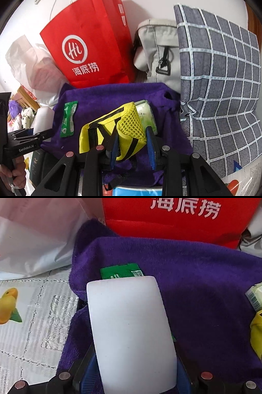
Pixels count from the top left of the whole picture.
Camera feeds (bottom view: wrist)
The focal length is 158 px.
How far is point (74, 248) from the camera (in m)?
0.197
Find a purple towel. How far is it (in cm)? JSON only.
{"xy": [214, 287], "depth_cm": 21.1}
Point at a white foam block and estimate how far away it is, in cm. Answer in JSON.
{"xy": [129, 340], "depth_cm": 9.3}
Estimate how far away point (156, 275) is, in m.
0.216
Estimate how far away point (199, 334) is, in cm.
17.9
